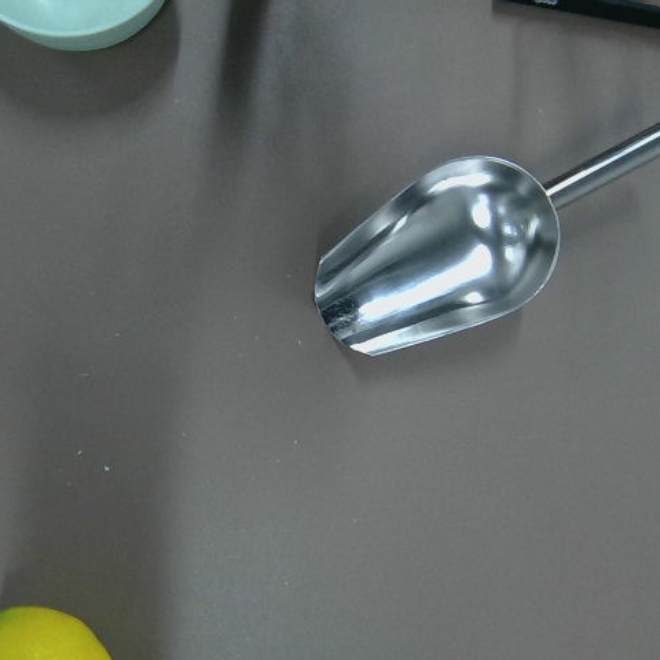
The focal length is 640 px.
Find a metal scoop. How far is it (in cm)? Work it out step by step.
Location: (450, 263)
Endpoints: (474, 157), (540, 290)
Span in pixels = √((540 - 474)² + (290 - 157)²) = 148 px
True span ≈ 8.8 cm
Depth = focal length · true span / span in pixels = 640 · 8.8 / 148 = 38.1 cm
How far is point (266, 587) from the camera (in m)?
0.391
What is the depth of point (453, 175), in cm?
38.2
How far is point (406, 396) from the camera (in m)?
0.405
